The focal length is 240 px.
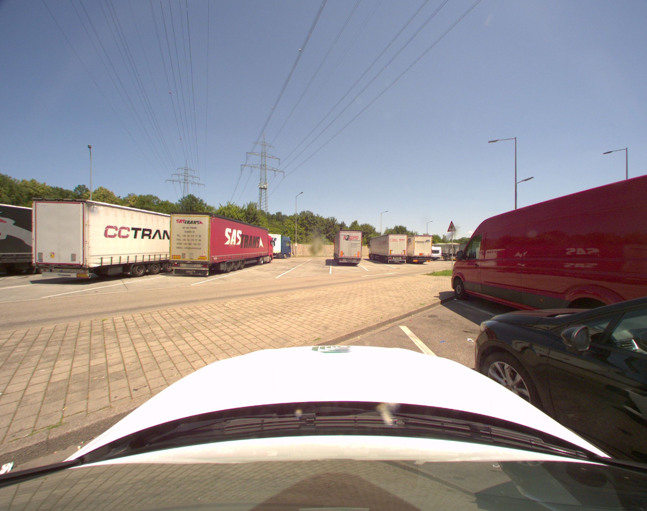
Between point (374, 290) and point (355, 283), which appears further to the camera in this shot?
point (355, 283)

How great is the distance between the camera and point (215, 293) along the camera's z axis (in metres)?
9.55

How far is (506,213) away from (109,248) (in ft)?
56.2

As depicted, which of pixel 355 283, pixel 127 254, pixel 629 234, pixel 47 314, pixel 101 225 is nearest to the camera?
pixel 629 234

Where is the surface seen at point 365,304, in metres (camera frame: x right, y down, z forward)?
(1.06, 1.39, 6.79)

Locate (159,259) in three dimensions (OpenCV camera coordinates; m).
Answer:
(-11.34, 0.39, 16.33)

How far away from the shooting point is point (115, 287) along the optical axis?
11.3m

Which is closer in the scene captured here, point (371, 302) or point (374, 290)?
point (371, 302)

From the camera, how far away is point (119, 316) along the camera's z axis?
5228 mm

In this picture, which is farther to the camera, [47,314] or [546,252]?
[47,314]

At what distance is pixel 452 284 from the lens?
28.3ft

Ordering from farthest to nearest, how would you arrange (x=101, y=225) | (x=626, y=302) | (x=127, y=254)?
(x=127, y=254), (x=101, y=225), (x=626, y=302)

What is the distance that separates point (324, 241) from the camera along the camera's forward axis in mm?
57835

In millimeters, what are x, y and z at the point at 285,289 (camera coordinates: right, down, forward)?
(-1811, 1458, 10224)

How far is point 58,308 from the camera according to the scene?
692 centimetres

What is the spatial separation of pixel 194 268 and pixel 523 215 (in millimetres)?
16158

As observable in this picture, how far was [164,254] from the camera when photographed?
54.9 feet

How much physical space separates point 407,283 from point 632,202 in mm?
8161

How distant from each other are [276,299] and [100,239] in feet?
36.4

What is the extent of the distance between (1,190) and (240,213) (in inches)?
3458

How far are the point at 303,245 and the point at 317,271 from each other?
30.7m

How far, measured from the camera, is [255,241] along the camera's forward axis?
23669 millimetres

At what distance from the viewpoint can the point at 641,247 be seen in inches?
121
